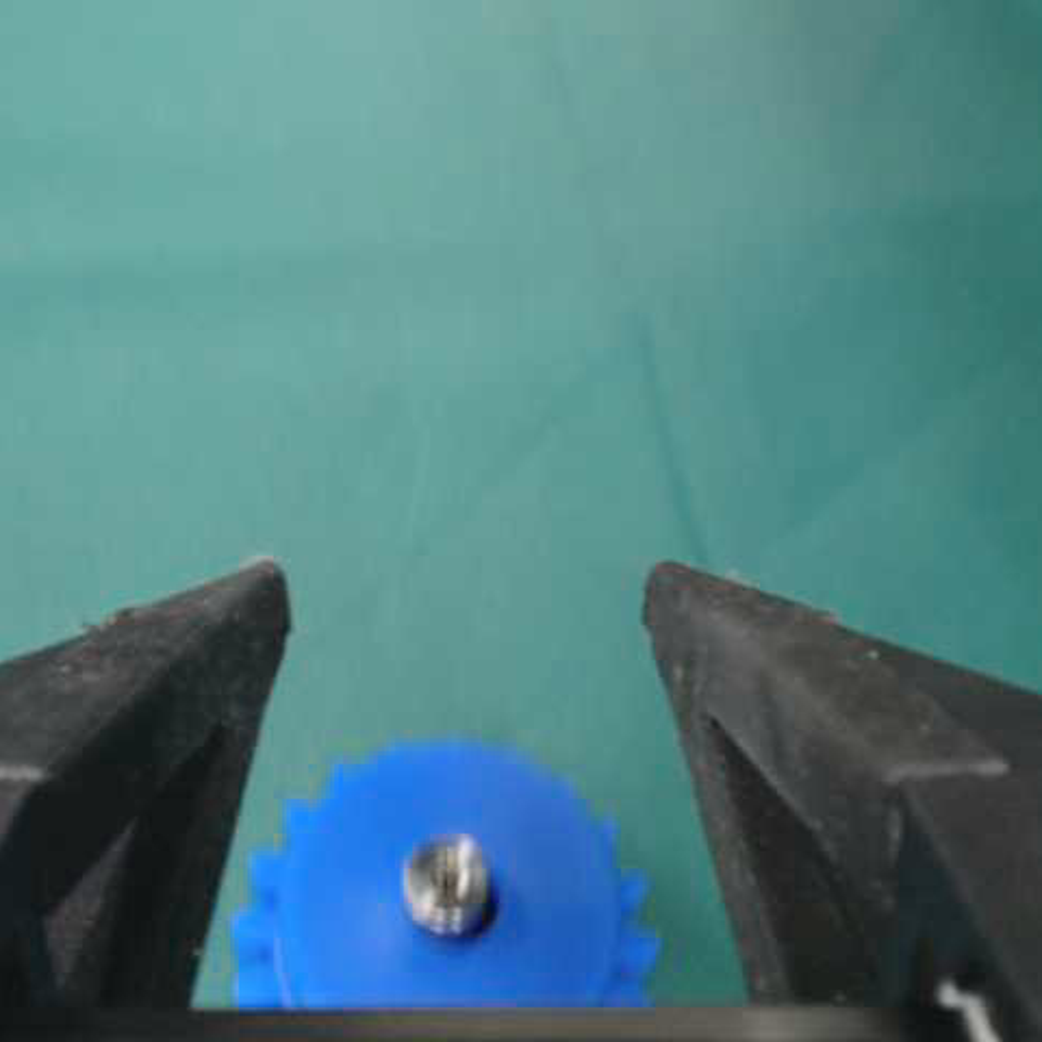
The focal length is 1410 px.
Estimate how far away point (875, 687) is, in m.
0.10
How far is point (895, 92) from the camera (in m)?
0.39
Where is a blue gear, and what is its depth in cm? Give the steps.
Pixel: (324, 934)
Opposite edges: (252, 876), (619, 872)
Size in pixels = √((619 − 252)² + (876 − 872)²) = 367 px
Real size ≈ 5.6 cm
Distance from the camera = focal length × real size / size in pixels = 1410 × 5.6 / 367 = 21.5 cm
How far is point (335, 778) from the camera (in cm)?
21.3
